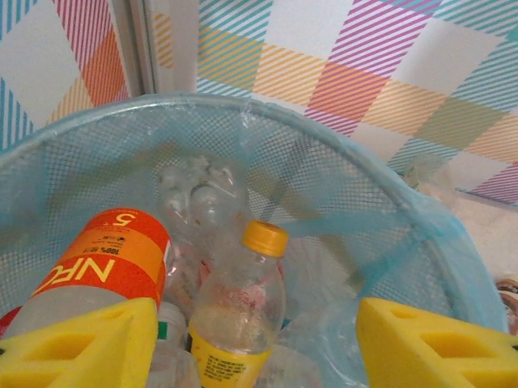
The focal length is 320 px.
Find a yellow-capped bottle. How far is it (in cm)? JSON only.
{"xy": [236, 319], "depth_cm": 20.6}
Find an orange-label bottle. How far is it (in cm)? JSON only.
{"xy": [117, 255], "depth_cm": 15.6}
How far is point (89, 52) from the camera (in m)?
0.353
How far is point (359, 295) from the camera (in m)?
0.237
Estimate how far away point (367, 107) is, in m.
0.473
